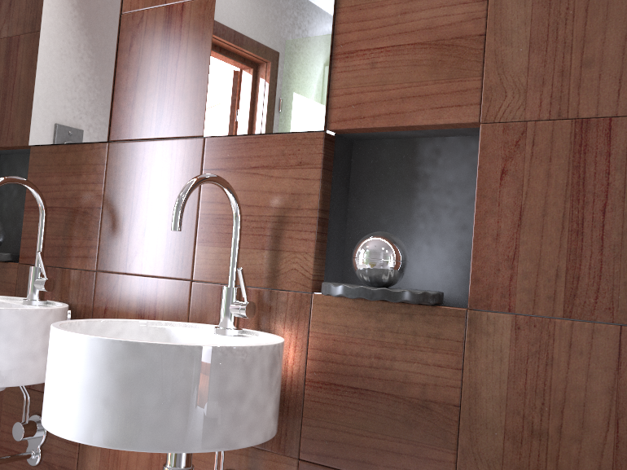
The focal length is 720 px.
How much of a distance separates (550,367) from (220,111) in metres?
0.86

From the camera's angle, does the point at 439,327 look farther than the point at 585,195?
Yes

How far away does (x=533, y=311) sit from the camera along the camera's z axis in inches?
45.7

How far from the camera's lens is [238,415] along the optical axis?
45.7 inches

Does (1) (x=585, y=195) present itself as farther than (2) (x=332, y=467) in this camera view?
No

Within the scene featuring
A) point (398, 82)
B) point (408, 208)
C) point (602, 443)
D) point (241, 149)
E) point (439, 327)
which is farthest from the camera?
point (241, 149)

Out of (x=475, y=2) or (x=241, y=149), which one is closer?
(x=475, y=2)

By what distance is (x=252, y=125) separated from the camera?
151 centimetres

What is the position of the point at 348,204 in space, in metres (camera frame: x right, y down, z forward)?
(0.07, -0.06, 1.51)

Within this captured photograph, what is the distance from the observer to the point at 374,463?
50.9 inches

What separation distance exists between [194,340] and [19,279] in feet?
2.36

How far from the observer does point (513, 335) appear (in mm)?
1175

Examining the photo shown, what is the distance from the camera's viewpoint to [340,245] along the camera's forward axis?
1.49m

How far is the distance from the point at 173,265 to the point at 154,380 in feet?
1.75

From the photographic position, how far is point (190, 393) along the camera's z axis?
1116 mm

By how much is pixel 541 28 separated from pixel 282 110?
0.53 m

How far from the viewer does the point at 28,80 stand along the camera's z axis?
6.48 feet

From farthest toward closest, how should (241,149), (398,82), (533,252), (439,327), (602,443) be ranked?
(241,149) > (398,82) > (439,327) > (533,252) > (602,443)

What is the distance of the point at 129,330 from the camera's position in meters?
1.47

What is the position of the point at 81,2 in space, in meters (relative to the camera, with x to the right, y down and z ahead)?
(-0.60, -0.60, 1.87)

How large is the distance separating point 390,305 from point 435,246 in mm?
167

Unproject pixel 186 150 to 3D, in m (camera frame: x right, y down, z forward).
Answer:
(-0.29, -0.19, 1.62)

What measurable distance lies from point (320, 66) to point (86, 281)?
800 mm
